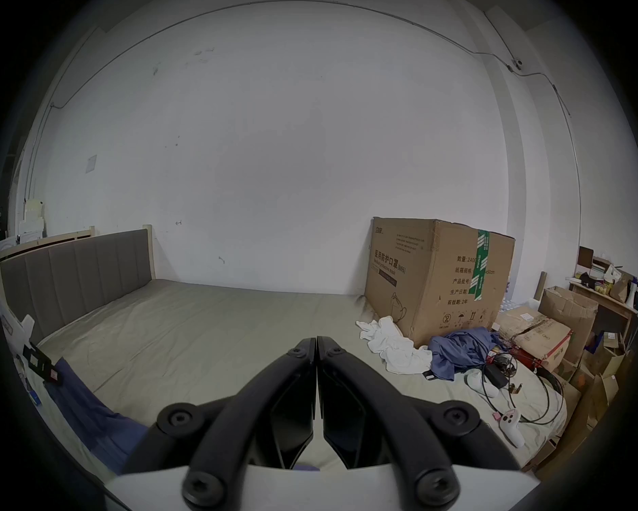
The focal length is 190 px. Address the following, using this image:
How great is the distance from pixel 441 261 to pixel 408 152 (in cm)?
87.0

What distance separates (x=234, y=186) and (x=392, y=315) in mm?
1099

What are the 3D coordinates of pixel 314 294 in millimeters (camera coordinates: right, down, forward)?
(-29, 233, 1144)

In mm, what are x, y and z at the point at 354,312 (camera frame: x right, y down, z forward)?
(181, 291, 955)

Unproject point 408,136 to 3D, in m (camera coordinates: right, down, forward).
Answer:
(0.593, -0.792, 1.038)

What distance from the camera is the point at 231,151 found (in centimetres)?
99.4

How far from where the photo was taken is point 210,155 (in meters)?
0.984

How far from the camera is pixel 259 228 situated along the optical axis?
1098mm

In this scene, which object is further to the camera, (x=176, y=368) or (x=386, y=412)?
(x=176, y=368)

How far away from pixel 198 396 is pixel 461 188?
1.779 meters

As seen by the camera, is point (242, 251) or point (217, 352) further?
point (242, 251)

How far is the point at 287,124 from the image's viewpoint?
3.237 feet

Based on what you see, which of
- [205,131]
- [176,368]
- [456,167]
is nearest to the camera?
[176,368]

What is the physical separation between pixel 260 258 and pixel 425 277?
898 millimetres

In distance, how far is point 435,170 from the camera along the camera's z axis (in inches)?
42.87

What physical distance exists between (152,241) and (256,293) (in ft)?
2.893

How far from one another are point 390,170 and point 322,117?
0.540 metres

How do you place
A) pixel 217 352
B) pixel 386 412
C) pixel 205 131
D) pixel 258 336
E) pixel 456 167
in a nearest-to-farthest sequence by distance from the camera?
1. pixel 386 412
2. pixel 217 352
3. pixel 258 336
4. pixel 205 131
5. pixel 456 167

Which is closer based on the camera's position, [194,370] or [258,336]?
[194,370]

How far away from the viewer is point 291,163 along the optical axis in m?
1.039

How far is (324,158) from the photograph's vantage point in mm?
1047

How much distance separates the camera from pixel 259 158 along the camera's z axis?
1.018m

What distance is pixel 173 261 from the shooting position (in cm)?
108.7
